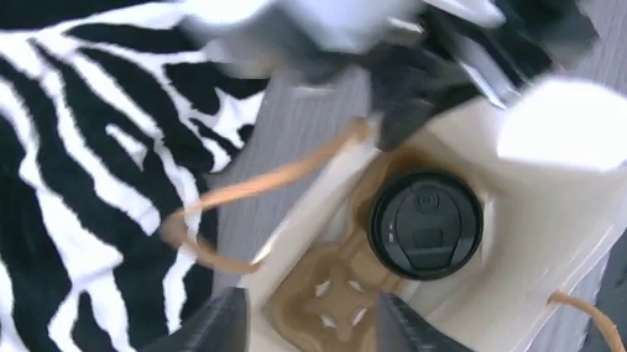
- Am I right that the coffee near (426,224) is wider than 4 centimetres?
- yes
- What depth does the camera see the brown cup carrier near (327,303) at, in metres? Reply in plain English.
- The estimated depth of the brown cup carrier near (327,303) from the camera is 0.447 metres.
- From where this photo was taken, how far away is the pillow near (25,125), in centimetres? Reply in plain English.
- In this image, the depth of the pillow near (25,125) is roughly 41.8 centimetres.
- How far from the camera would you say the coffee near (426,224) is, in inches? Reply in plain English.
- From the viewpoint of this photo, the coffee near (426,224) is 14.4 inches away.
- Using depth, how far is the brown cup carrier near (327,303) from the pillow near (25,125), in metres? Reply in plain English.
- The vector from the brown cup carrier near (327,303) to the pillow near (25,125) has a length of 0.308 metres.
